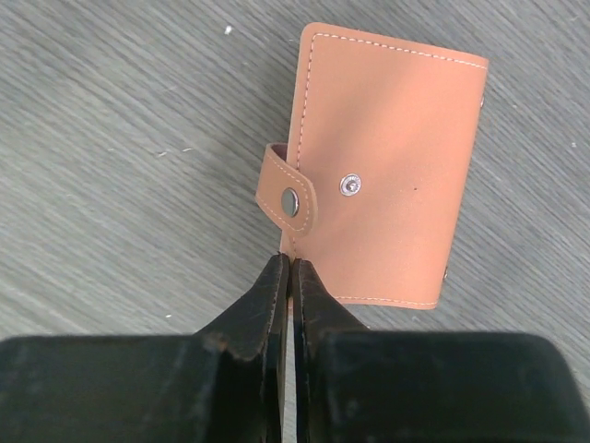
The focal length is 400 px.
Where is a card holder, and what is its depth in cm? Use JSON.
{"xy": [364, 177], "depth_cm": 14.7}
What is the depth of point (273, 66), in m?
0.16
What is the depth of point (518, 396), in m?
0.03
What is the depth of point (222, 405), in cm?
3.9
